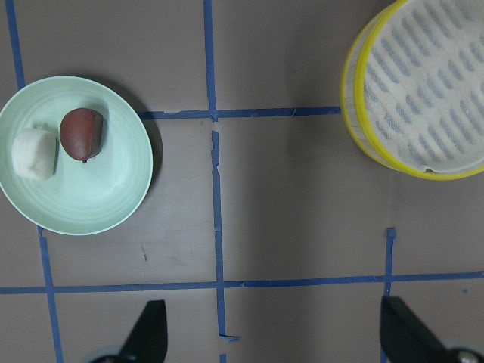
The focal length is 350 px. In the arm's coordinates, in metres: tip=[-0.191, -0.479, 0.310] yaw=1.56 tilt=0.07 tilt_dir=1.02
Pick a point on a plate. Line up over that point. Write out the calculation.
Plate: at (89, 197)
Where the gripper would land: (241, 190)
Error right in the image ~ -0.203 m
Error up in the image ~ -0.003 m
Image right, in the arm's axes = (cos(yaw), sin(yaw)) = (cos(1.56), sin(1.56)) = (0.011, 1.000)
Image up, in the arm's axes = (-sin(yaw), cos(yaw)) = (-1.000, 0.011)
Move = error right * image right + error up * image up = -0.203 * (0.011, 1.000) + (-0.003) * (-1.000, 0.011) = (0.001, -0.203) m
Target = tip + move = (-0.191, -0.479) + (0.001, -0.203) = (-0.190, -0.682) m
Length of the move = sqrt(0.001**2 + (-0.203)**2) = 0.203 m
Already lined up (within 0.02 m)? 0.203 >= 0.02, so no
